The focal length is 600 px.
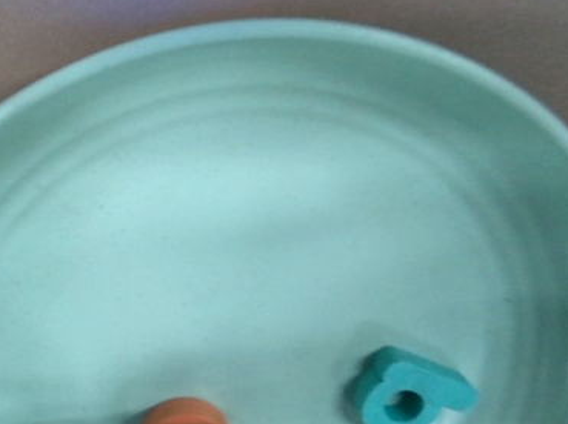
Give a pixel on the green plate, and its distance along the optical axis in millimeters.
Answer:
(23, 192), 128 millimeters

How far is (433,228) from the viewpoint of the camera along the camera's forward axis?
0.155 m

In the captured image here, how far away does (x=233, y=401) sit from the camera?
0.533 ft

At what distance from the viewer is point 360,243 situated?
6.05 inches

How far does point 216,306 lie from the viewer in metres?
0.152

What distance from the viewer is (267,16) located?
0.138 m

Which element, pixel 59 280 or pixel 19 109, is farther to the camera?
pixel 59 280

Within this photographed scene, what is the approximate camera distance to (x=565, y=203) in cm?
14.5

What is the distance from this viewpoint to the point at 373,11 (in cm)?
14.2

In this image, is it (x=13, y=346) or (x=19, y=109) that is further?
(x=13, y=346)

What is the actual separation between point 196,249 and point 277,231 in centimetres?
2.1

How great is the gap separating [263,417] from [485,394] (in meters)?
0.064

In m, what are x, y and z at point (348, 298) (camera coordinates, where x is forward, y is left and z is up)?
(0.159, -0.017, -0.023)

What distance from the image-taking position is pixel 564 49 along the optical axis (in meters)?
0.154

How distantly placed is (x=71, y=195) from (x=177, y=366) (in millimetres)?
55

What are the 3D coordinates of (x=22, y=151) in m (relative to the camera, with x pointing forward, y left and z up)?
(0.120, 0.055, 0.013)

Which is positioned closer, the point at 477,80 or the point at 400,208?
the point at 477,80

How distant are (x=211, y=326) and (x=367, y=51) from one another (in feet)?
0.255
